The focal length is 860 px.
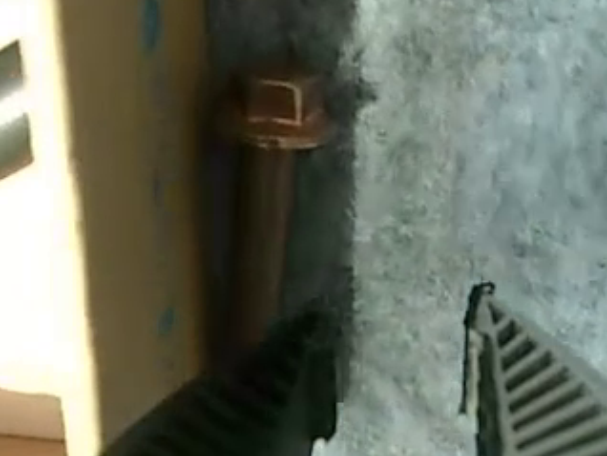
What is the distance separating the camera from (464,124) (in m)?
0.140

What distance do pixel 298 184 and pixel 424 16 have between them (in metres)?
0.036

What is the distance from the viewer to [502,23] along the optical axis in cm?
13.2

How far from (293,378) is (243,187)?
1.70 inches

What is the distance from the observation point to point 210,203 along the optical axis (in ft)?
0.499

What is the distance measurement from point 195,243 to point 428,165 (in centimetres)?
4.1

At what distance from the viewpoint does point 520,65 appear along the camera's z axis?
0.134 m

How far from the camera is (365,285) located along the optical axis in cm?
15.5

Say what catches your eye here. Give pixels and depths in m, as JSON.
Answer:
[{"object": "bolt", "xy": [266, 208], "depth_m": 0.141}]

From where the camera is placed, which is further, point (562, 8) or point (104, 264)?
point (562, 8)

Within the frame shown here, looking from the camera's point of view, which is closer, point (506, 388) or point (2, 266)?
point (506, 388)

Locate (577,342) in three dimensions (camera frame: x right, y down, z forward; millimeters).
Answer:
(49, 21, 151)

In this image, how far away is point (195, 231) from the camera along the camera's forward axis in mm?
145

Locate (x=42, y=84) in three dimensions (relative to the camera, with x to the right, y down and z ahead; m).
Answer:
(-0.028, -0.016, 0.096)

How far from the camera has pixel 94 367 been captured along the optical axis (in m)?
0.110

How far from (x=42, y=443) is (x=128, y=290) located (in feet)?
0.244

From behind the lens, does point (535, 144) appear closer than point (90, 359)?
No

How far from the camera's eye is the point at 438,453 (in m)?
0.166
